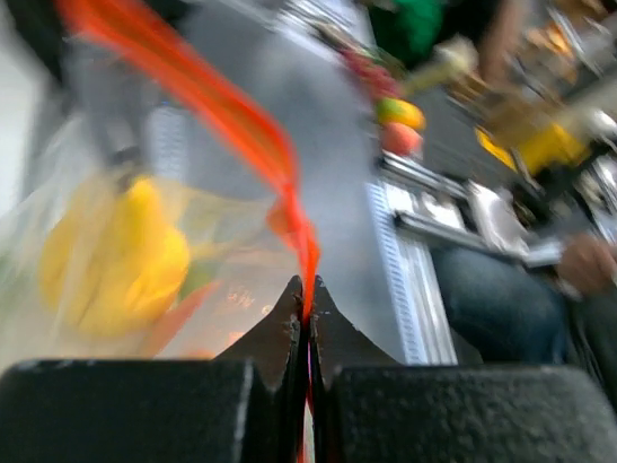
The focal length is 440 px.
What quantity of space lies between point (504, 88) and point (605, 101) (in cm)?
91.7

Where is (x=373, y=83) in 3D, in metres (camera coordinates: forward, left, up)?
(0.897, -0.133, 0.303)

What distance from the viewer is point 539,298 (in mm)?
915

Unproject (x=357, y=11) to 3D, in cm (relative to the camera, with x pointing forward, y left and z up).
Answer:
(106.2, -11.7, 53.2)

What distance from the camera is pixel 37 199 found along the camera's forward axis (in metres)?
0.389

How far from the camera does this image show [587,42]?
387.6 cm

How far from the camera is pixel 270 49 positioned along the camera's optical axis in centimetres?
74.1

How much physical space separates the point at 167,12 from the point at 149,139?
0.452 feet

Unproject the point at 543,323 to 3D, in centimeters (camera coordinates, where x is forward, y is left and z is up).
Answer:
(91.3, -49.0, -19.2)

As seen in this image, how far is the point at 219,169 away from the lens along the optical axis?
1.798 feet

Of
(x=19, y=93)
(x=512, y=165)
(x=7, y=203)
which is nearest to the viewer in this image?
(x=7, y=203)

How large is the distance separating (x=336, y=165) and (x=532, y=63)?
13.560ft

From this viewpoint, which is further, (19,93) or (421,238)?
(421,238)

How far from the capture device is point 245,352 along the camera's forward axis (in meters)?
0.084

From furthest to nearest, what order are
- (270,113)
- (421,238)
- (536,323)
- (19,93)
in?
1. (536,323)
2. (421,238)
3. (270,113)
4. (19,93)

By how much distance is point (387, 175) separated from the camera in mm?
812

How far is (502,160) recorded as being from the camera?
4.048 meters

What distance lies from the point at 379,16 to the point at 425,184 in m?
0.720

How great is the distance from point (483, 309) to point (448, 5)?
1.016 m

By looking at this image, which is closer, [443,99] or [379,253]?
[379,253]

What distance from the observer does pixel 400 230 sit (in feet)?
2.466

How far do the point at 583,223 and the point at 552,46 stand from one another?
2.942 meters

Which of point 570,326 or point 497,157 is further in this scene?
point 497,157
